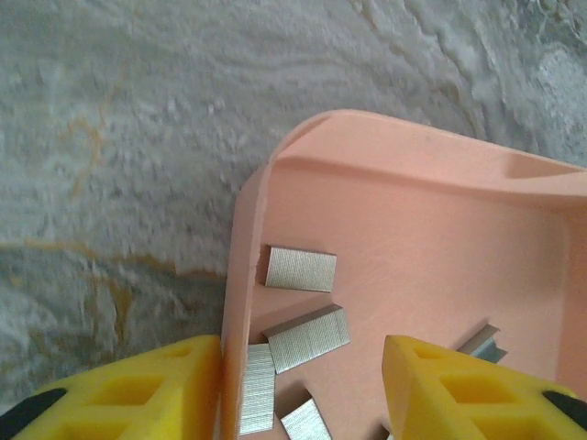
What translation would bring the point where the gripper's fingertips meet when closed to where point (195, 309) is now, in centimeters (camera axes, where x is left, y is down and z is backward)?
(3.2, -0.9, -1.4)

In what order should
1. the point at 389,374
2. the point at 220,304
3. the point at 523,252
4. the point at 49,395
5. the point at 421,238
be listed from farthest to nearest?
the point at 523,252 > the point at 421,238 > the point at 220,304 > the point at 389,374 > the point at 49,395

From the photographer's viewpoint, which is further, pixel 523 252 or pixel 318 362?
pixel 523 252

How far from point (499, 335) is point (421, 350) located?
3.89 inches

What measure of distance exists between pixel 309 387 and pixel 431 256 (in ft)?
0.218

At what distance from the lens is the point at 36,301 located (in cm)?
9.1

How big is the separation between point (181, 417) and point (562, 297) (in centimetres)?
18.7

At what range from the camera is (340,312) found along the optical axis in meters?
0.117

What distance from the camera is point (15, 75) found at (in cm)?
8.7

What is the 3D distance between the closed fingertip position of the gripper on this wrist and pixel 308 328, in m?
0.019

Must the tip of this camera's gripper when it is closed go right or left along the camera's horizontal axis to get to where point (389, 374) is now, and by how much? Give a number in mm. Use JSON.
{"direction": "right", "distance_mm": 21}

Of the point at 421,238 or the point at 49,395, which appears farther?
the point at 421,238

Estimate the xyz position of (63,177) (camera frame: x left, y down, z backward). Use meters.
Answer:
(0.061, -0.011, -0.092)

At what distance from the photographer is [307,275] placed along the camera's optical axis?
11.3 centimetres

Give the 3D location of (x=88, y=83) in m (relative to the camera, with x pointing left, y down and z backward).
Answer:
(0.055, -0.036, -0.093)

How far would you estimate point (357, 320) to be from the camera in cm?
12.6

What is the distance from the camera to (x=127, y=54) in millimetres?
97

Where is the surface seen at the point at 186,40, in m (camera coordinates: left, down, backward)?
(0.032, -0.052, -0.103)

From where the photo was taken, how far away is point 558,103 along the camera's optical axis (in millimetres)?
170

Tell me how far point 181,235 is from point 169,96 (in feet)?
0.130

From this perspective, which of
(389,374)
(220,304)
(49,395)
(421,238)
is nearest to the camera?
(49,395)

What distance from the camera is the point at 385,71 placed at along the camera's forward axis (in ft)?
0.427

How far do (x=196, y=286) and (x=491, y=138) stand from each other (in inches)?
5.26

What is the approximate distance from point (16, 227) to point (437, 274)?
0.136 meters

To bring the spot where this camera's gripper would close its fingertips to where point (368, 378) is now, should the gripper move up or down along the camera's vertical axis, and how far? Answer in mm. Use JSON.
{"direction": "down", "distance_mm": 22}

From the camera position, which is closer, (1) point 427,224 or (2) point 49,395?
(2) point 49,395

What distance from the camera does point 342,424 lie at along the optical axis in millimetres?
125
